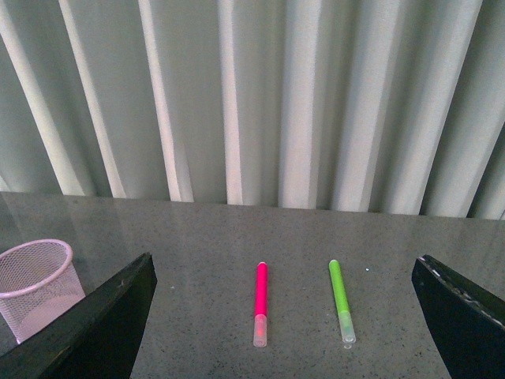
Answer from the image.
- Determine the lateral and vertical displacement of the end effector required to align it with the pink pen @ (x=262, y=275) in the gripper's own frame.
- 0.2in to the right and 10.4in down
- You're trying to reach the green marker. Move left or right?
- right
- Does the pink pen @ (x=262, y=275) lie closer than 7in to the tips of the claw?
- no
